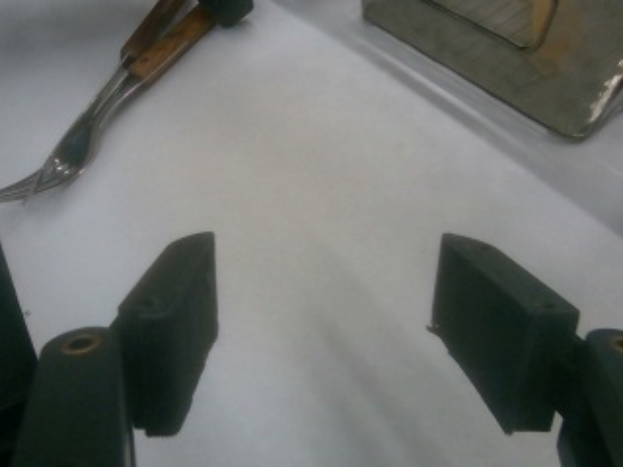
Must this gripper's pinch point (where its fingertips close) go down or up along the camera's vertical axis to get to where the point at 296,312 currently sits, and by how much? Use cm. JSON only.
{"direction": "down", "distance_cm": 2.5}

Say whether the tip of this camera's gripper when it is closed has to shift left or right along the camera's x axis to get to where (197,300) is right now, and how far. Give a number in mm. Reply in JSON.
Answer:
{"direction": "left", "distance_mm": 25}

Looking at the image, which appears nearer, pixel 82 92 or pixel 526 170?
pixel 526 170

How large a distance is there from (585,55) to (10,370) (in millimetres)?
272

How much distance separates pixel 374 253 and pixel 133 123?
0.156 m

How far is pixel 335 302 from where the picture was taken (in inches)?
6.68

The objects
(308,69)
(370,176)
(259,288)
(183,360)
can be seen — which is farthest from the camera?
(308,69)

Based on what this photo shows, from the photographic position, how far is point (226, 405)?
15.2 cm

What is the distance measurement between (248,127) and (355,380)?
0.459 feet

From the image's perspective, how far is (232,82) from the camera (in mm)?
245

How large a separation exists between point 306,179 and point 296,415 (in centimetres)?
10.5

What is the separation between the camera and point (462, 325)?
91 millimetres

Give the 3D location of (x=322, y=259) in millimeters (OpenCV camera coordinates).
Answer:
(4, 11, 180)

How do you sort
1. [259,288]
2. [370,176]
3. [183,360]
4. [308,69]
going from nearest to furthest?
[183,360], [259,288], [370,176], [308,69]

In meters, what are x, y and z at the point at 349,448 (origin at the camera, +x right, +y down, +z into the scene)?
(0.013, 0.072, 0.142)

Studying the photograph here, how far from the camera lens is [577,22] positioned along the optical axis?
0.163m

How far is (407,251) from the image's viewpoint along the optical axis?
0.179 metres

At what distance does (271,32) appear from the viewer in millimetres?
267

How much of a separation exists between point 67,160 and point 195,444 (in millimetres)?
162

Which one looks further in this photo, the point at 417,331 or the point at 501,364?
the point at 417,331

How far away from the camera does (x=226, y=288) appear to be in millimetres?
176

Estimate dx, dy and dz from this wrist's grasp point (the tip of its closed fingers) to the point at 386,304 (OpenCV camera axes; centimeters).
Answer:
(2.7, 2.1, 5.5)

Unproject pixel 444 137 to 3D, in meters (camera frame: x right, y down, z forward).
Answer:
(0.064, -0.047, 0.209)

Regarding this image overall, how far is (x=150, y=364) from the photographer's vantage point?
0.067 metres

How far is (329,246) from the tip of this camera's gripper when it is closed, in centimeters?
7.1

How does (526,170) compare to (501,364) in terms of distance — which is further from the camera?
(526,170)

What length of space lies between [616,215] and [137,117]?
0.784ft
